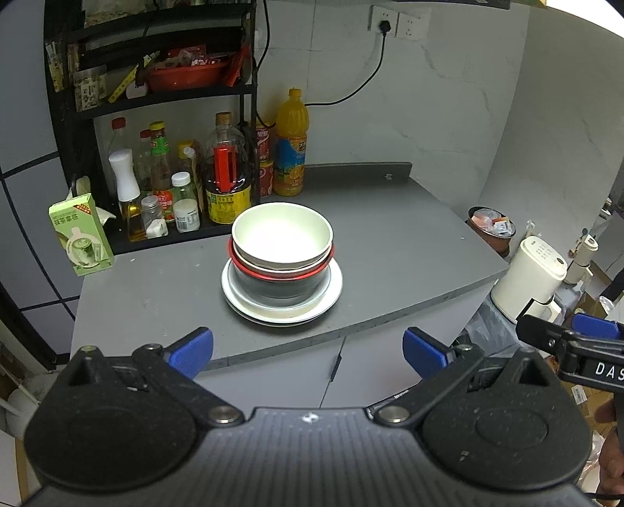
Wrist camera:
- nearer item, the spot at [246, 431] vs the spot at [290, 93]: The spot at [246, 431].
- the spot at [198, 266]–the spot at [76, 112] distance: 41.0 centimetres.
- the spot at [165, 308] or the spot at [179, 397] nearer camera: The spot at [179, 397].
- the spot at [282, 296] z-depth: 42.5 centimetres.
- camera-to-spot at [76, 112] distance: 37.4 centimetres.
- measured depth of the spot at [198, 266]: 54.4 centimetres.
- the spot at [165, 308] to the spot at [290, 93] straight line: 53.1 centimetres.
